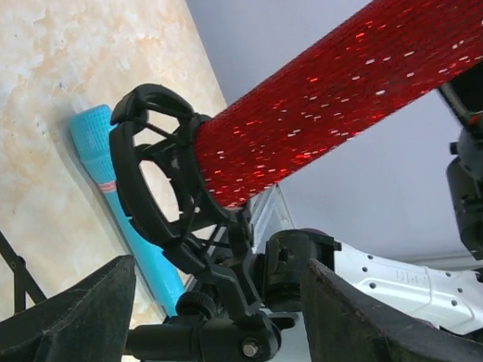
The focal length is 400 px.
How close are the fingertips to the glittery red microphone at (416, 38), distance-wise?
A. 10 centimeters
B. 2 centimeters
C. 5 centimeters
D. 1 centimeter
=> A. 10 centimeters
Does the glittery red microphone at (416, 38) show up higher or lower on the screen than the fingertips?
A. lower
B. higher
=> B. higher
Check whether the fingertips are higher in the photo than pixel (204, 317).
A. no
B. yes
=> B. yes
